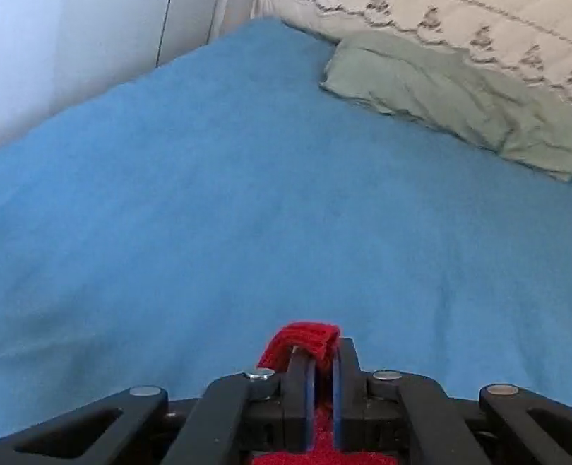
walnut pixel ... Not in this picture.
camera-to-spot at 373,388 distance ... 11 centimetres.
viewer distance to the spot at 222,59 ... 105 centimetres.
small red garment pixel ... 304,340
